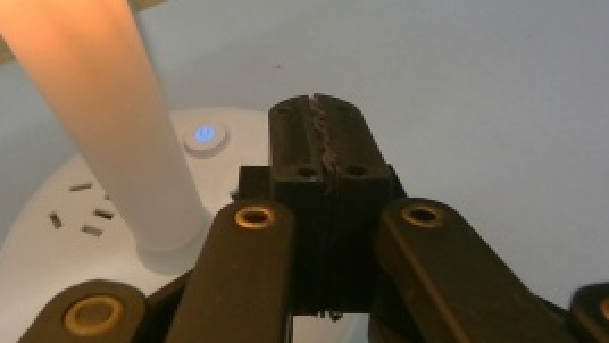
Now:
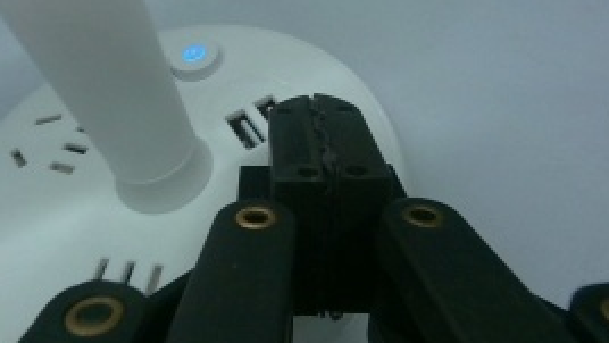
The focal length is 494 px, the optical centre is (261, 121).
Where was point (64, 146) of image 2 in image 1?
[94, 212]
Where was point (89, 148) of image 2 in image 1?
[115, 215]
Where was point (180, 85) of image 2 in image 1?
[191, 160]
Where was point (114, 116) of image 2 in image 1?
[143, 201]
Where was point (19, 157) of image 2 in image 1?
[55, 220]
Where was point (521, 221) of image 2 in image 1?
hidden
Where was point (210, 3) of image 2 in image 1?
[220, 76]
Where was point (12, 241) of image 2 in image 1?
[50, 294]
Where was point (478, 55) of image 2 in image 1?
[453, 136]
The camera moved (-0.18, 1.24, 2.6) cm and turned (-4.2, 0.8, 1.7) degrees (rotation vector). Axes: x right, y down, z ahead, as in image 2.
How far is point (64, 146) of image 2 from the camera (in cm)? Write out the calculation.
Same point in image 1: (94, 212)
Lens distortion: small
With the camera's turn undone = (94, 212) rotated by (4.2, -0.8, -1.7) degrees = (90, 180)
Disparity in y = 180 - 146 = 34 px
Pixels from centre = 180 - 121 = 59 px
Depth = (focal length · move down - pixels from centre · move ahead) / disparity = (494 · 1.24 - 59 · 2.6) / 34 = (612.56 - 153.4) / 34 = 459.16 / 34 = 13.5 cm
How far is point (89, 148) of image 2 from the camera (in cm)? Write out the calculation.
Same point in image 1: (115, 215)
Lens distortion: small
With the camera's turn undone = (115, 215) rotated by (4.2, -0.8, -1.7) degrees = (111, 183)
Disparity in y = 183 - 148 = 35 px
Pixels from centre = 183 - 121 = 62 px
Depth = (focal length · move down - pixels from centre · move ahead) / disparity = (494 · 1.24 - 62 · 2.6) / 35 = (612.56 - 161.2) / 35 = 451.36 / 35 = 12.9 cm
